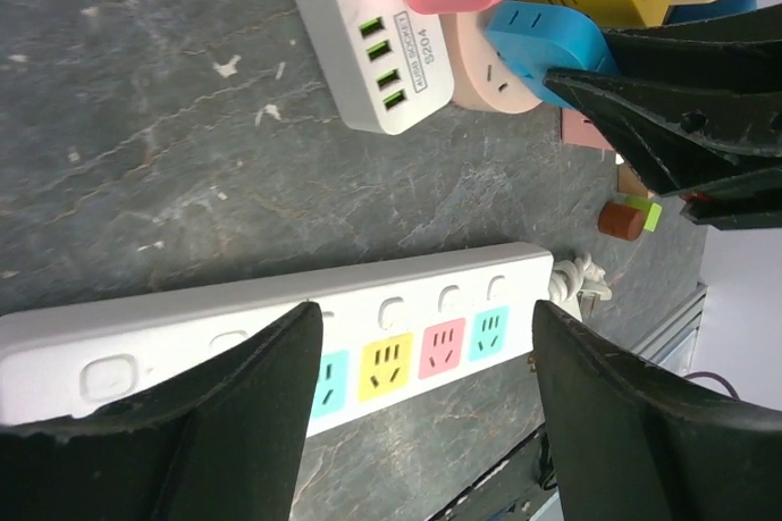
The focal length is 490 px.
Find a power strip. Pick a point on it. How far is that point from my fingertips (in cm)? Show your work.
Where the fingertips would meet: at (424, 311), depth ≈ 14.9 cm
Power strip: at (378, 41), depth ≈ 20.2 cm
Forward = object depth - fingertip depth = 20.2 - 14.9 = 5.3 cm
Right of the fingertips ≈ -2.0 cm
Down from the fingertips ≈ -10.5 cm
Distance = √(forward² + right² + down²) = √(5.3² + (-2.0)² + (-10.5)²) = 11.9 cm
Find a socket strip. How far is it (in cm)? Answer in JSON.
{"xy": [428, 316], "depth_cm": 27.4}
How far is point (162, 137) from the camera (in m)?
0.186
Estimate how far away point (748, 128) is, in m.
0.154
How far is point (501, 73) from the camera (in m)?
0.257
